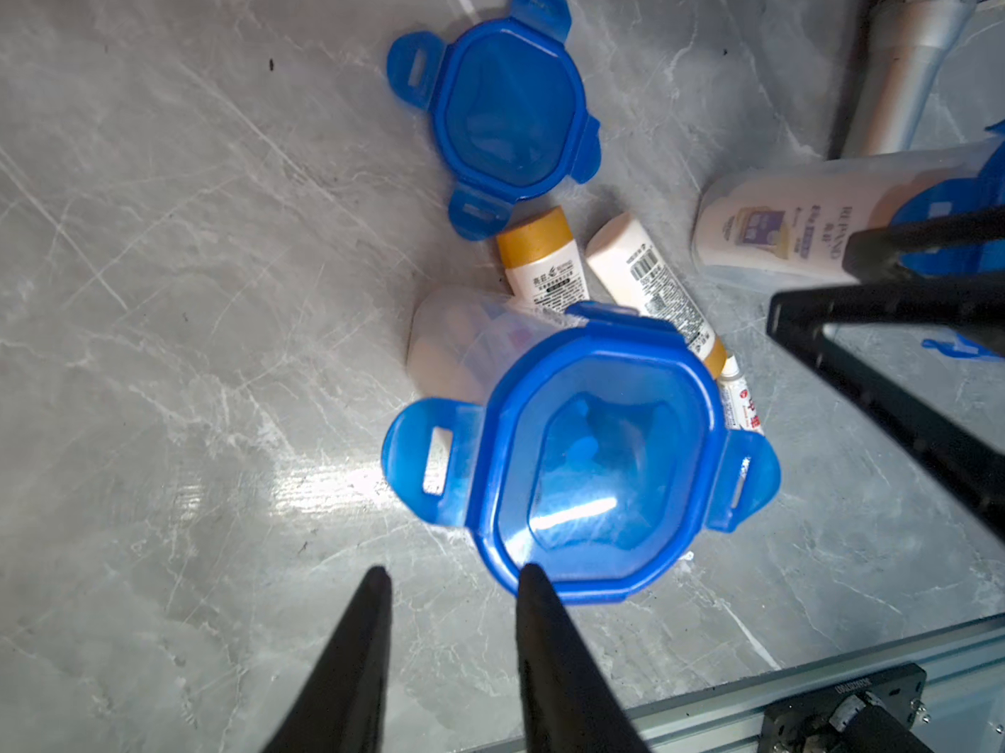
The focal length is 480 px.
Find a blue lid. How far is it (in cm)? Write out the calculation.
Pixel: (497, 88)
Endpoints: (435, 140), (579, 75)
Apparent size = sqrt((579 - 435)**2 + (140 - 75)**2) = 158 px
Actual size ~ 8.5 cm
Depth = focal length * actual size / apparent size = 480 * 8.5 / 158 = 25.8 cm
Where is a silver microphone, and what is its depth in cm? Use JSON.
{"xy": [928, 2], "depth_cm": 27.8}
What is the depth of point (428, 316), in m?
0.25
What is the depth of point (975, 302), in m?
0.11
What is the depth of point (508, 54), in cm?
24.7
